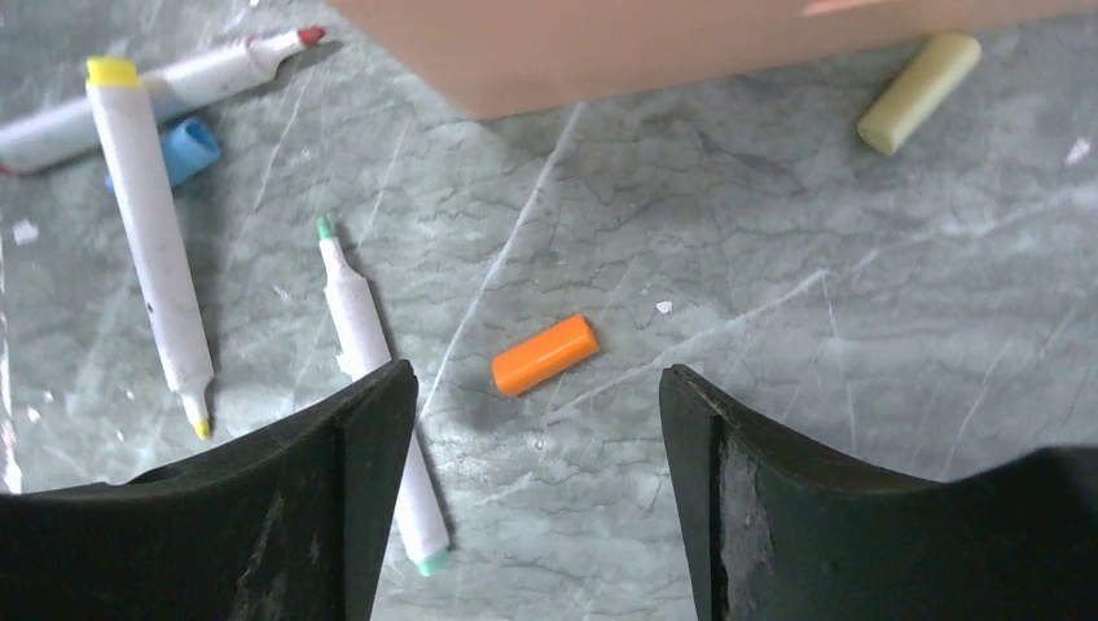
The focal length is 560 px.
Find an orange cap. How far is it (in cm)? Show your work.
Pixel: (566, 343)
Opposite edges: (496, 381), (591, 331)
Apparent size = sqrt((591 - 496)**2 + (381 - 331)**2) = 107 px
Real size ~ 3.2 cm
Depth = focal length * real size / apparent size = 560 * 3.2 / 107 = 16.7 cm
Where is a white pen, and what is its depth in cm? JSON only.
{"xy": [43, 139], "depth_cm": 16.3}
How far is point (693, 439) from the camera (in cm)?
11.0
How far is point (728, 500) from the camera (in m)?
0.088
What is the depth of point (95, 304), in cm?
17.8
